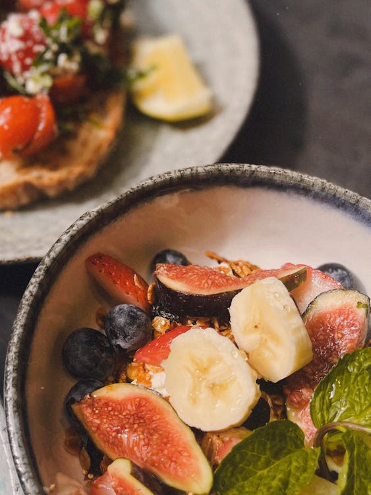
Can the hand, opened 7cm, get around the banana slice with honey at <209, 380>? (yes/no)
yes
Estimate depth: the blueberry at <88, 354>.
26.2cm
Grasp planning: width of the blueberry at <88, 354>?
1.8cm
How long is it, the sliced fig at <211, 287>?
4.8cm
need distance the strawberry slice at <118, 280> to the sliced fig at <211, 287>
3.1cm
